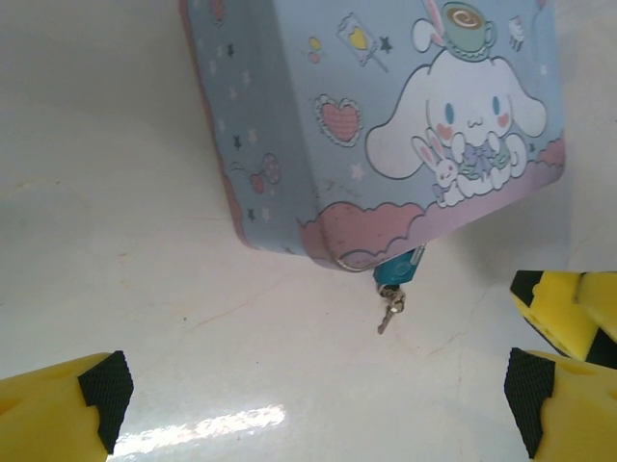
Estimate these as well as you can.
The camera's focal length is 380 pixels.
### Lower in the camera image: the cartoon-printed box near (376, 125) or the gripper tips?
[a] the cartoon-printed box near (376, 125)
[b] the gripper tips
b

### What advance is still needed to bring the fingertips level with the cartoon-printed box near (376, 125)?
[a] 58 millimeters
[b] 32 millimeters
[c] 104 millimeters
a

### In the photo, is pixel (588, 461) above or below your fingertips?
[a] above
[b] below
b

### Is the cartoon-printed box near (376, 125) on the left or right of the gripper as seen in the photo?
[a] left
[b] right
b

